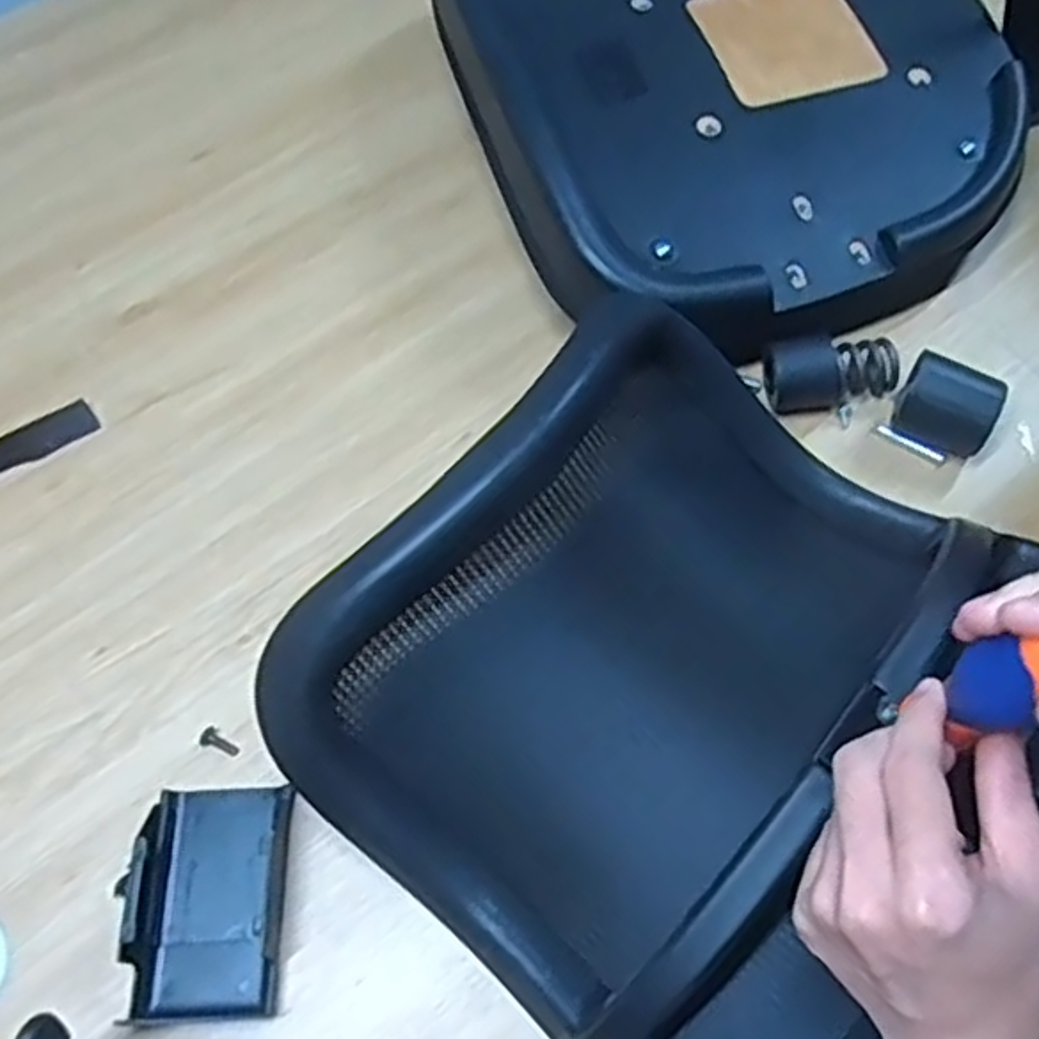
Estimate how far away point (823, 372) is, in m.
0.69
